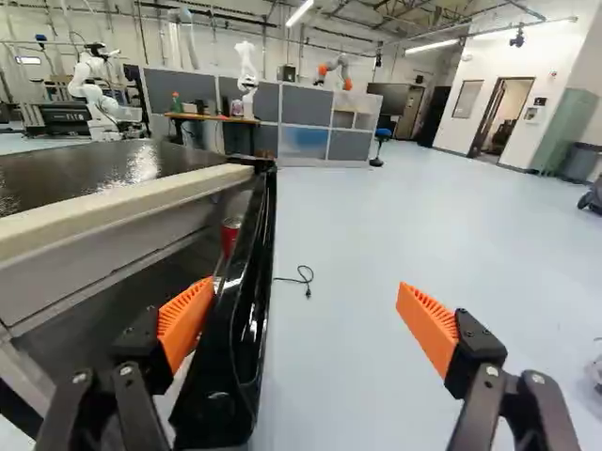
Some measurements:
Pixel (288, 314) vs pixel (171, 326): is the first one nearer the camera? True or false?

false

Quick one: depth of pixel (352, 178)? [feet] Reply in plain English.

Roughly 12.0 feet from the viewpoint.

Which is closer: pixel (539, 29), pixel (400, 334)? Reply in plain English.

Should be pixel (400, 334).

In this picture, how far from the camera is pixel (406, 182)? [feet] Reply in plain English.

Estimated at 12.3 feet.

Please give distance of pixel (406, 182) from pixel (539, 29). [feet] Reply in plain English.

Straight line: 18.7 feet.

